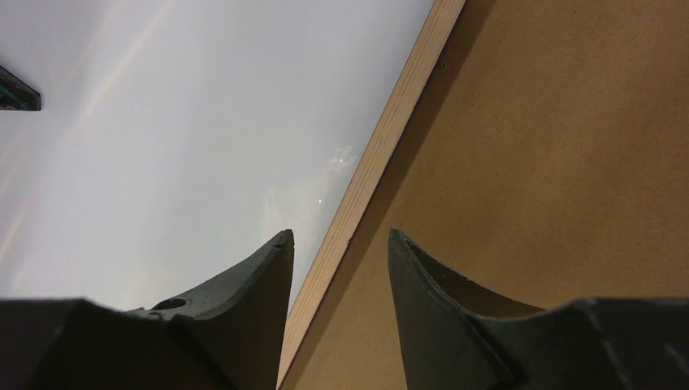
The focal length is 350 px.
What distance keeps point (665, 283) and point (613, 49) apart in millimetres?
135

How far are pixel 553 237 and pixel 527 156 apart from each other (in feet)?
0.17

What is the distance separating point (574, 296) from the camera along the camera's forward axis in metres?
0.21

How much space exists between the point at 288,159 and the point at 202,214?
80 mm

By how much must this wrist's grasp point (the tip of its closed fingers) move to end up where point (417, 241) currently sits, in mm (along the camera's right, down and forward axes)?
(49, 12, 79)

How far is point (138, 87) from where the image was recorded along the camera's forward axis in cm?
26.0

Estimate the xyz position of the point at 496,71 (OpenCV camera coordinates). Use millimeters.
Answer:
(93, -75, 210)

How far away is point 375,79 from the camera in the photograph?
0.21m

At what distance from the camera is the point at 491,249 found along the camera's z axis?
21.7 centimetres

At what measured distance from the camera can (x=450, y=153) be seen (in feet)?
0.72

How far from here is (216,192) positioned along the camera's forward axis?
9.98 inches

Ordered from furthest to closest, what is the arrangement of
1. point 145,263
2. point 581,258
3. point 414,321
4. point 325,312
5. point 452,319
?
point 145,263 > point 325,312 > point 581,258 > point 414,321 > point 452,319

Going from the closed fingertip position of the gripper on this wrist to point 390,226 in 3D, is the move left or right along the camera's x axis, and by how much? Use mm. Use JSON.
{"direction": "right", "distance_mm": 32}

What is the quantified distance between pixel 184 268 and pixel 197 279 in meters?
0.01

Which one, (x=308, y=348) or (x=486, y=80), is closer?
(x=486, y=80)

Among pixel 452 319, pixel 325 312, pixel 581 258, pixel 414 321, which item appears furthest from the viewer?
pixel 325 312

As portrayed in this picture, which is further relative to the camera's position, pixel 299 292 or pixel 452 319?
pixel 299 292

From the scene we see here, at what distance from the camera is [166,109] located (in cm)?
25.6

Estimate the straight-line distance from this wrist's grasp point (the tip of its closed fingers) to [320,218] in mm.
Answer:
85

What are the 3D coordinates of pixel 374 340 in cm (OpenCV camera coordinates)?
(2.1, 9.8, 23.9)

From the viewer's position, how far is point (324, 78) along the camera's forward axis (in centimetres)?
22.3

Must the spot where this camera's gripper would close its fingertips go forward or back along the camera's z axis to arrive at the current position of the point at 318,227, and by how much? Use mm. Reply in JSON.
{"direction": "forward", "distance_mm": 85}

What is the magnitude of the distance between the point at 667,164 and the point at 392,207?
153 mm

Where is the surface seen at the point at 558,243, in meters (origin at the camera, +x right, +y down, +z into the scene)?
(0.129, 0.028, 0.208)

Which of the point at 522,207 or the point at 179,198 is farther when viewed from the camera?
the point at 179,198

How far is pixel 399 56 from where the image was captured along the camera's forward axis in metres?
0.21

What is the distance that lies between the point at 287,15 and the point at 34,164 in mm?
246
